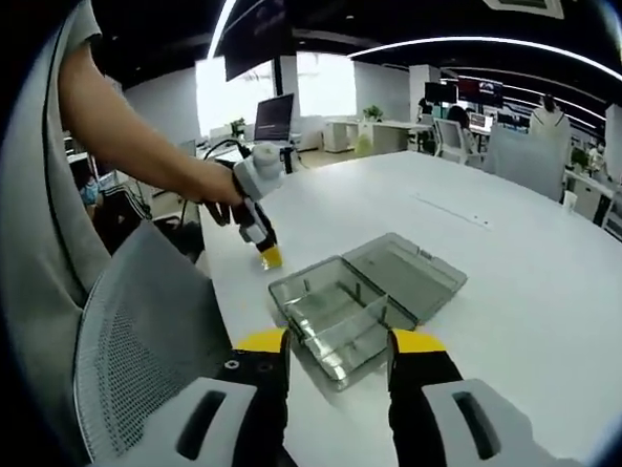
| farther of the spot at (171, 248) and the spot at (357, 110) | spot at (357, 110) |
| the spot at (259, 268) distance to camera (centimetres) | 39.8 |
| far object the spot at (195, 387) vs the spot at (264, 186) | spot at (264, 186) |
| the spot at (485, 254) z distance from camera (centimetres) | 34.2 |
| the spot at (235, 327) depth (centimetres) | 28.4 |
| Euclidean the spot at (235, 327)–the spot at (264, 186) (centimetres) | 20.9 |
| distance the spot at (259, 268) to the spot at (357, 110) (centimetres) | 535.2 |
